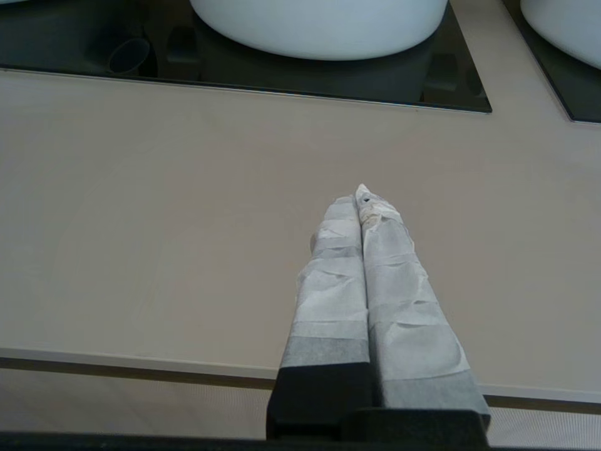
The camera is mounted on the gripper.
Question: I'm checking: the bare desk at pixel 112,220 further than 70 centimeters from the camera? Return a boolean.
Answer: false

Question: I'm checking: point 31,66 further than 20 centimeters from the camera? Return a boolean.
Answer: true

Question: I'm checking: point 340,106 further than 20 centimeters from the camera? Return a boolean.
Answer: true

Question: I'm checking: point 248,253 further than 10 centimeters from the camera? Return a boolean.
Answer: true

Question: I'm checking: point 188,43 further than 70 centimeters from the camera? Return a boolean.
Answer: false

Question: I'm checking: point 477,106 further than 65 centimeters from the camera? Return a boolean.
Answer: false

